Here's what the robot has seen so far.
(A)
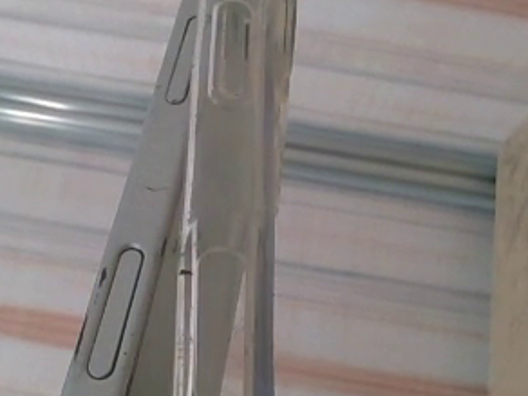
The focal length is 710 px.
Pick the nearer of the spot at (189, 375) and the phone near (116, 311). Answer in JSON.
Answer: {"estimate": "spot at (189, 375)"}
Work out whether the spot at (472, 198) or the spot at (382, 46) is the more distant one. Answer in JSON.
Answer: {"estimate": "spot at (472, 198)"}
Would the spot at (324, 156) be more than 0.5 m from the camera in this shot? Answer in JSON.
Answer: {"estimate": true}
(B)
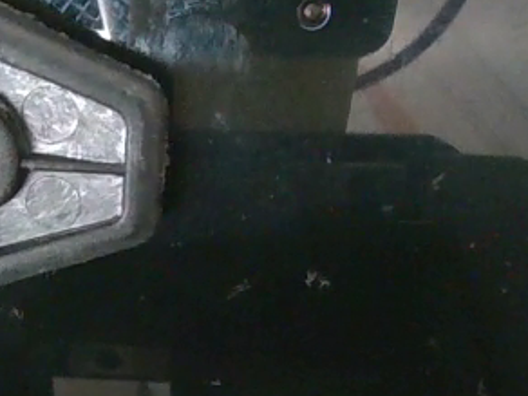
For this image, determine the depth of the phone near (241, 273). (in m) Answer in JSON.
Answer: {"estimate_m": 0.082}
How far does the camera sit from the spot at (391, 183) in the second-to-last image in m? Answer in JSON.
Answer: {"estimate_m": 0.848}
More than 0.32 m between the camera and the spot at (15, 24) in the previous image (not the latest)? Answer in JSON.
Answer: {"estimate": true}
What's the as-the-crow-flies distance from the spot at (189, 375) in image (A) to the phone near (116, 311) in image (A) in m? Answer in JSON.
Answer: {"estimate_m": 0.025}
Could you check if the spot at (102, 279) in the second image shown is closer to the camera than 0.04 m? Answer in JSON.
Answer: {"estimate": false}
